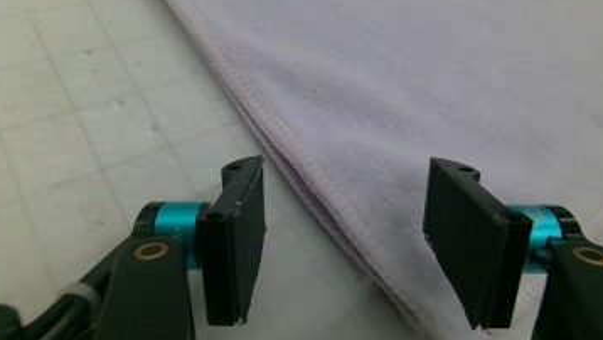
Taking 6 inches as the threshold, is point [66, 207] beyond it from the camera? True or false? False.
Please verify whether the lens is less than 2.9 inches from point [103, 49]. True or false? False.
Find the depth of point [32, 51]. Approx. 4.7 inches.
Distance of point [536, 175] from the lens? Approx. 5.5 inches.
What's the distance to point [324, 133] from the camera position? Approx. 5.1 inches.
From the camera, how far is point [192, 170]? Approx. 4.4 inches.
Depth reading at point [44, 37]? Approx. 4.9 inches.
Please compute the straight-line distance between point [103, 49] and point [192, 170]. Approx. 2.3 inches.
